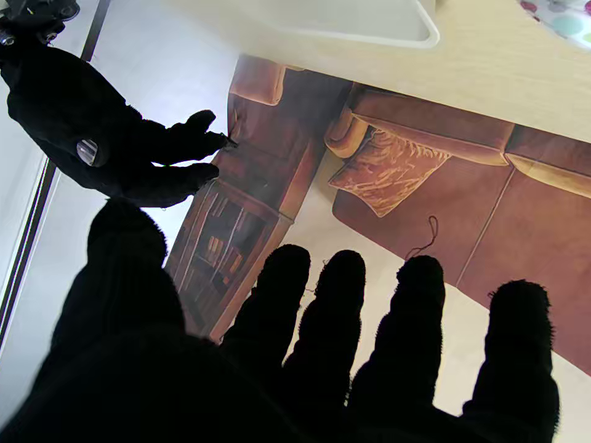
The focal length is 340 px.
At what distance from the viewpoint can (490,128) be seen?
727mm

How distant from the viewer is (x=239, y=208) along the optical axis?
996 millimetres

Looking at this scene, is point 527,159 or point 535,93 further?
point 527,159

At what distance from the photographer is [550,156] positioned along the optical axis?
0.66m

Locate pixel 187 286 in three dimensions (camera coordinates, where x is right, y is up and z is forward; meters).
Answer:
(-0.349, -0.209, 1.056)

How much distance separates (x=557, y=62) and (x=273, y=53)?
0.59m

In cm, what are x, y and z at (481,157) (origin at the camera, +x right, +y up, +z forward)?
(38.4, 13.2, 73.3)

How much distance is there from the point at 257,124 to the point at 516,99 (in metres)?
0.67

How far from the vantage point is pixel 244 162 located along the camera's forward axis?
100.2cm

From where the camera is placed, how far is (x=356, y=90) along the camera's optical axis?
94.6 centimetres

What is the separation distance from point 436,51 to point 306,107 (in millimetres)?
530

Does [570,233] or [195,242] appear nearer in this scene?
[570,233]

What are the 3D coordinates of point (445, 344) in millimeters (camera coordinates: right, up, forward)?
(313, -260, 735)

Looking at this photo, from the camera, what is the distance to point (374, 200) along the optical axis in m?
0.88

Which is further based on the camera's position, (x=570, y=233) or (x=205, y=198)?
(x=205, y=198)

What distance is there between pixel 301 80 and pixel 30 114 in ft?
2.58

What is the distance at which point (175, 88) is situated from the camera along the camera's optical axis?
3.223ft

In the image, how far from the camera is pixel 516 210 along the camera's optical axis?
0.69m

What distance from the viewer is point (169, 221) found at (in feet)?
3.50

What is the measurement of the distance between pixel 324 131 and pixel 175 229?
57.2cm

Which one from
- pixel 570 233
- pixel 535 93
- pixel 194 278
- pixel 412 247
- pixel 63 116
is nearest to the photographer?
pixel 63 116

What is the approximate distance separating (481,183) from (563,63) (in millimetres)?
416

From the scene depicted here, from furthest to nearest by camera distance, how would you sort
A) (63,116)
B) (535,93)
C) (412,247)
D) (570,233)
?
1. (412,247)
2. (570,233)
3. (535,93)
4. (63,116)
